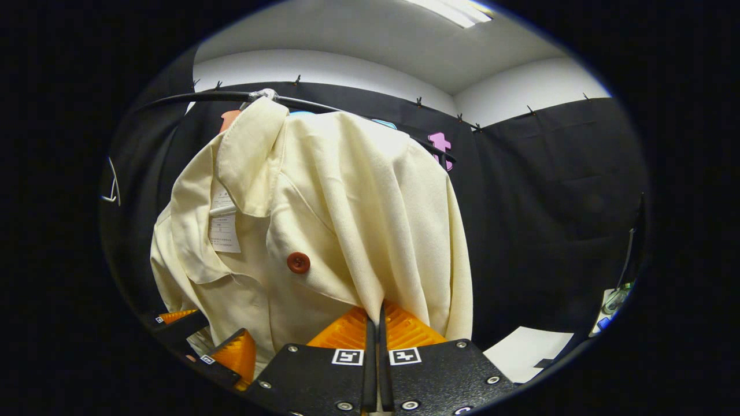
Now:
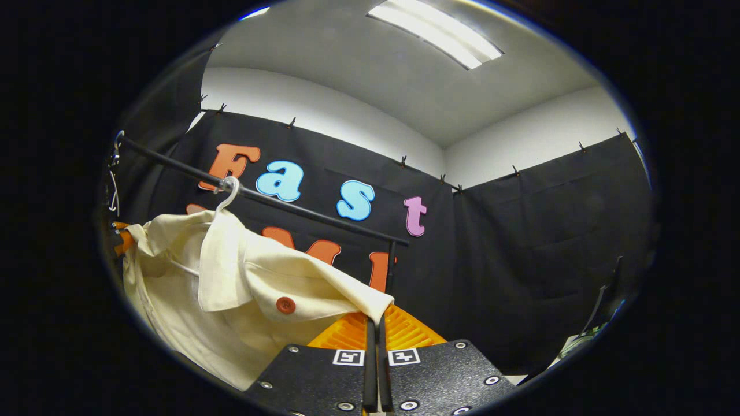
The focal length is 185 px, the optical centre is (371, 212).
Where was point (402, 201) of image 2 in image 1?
[425, 136]
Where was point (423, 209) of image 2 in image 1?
[447, 144]
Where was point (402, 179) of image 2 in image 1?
[421, 118]
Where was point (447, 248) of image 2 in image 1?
[477, 184]
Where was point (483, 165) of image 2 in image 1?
[495, 107]
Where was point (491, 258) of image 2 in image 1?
[521, 194]
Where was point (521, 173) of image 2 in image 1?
[536, 113]
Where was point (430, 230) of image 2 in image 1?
[457, 165]
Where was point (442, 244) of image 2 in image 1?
[472, 181]
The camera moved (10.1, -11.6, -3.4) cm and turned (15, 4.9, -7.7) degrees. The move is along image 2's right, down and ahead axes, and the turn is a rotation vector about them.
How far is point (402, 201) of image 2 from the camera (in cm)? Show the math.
Same point in image 1: (425, 136)
Lens distortion: too large to triangulate
Estimated depth: about 119.5 cm
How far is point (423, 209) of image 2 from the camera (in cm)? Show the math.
Same point in image 1: (447, 144)
Lens distortion: too large to triangulate
Estimated depth: about 126.6 cm
